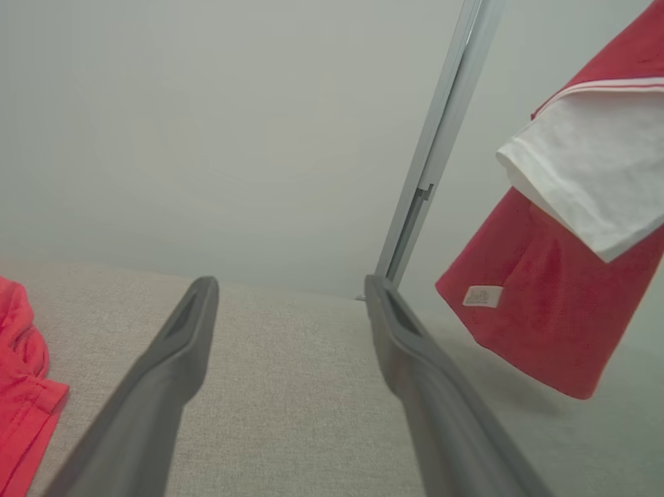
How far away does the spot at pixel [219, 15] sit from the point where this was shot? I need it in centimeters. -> ~54.2 centimeters.
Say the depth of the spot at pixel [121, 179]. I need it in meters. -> ~0.601 meters.
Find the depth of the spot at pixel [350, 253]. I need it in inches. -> ~30.1 inches.
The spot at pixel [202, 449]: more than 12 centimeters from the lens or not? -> Yes.
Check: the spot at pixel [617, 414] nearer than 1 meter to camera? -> Yes.
